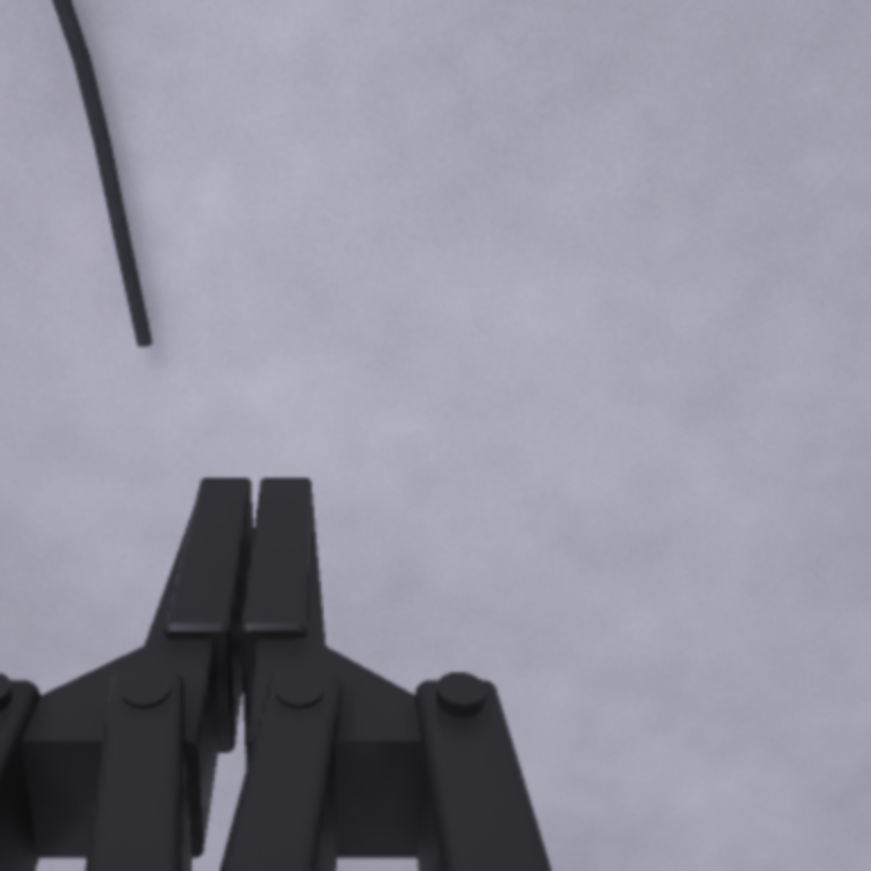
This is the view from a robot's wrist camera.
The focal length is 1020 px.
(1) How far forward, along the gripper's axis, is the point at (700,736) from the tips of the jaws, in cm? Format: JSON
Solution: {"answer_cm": 8.6}
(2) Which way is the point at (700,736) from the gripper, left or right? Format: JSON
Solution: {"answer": "right"}
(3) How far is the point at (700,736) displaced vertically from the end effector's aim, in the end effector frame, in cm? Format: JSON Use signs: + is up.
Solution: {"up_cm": -11.2}
